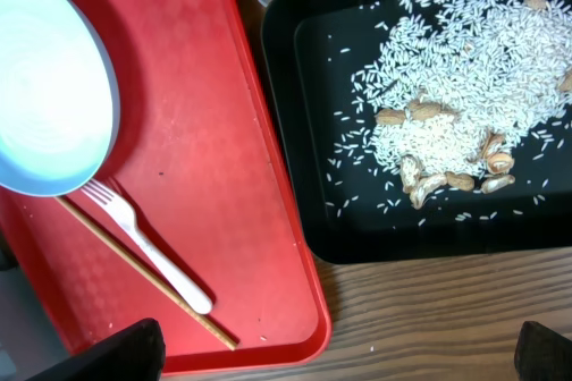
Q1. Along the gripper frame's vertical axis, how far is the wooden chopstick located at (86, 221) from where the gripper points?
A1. 8.8 cm down.

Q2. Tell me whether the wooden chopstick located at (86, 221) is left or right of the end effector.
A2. Left.

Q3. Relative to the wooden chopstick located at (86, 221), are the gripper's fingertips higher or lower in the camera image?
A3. Lower.

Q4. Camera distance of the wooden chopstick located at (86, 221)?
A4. 34.4 cm.

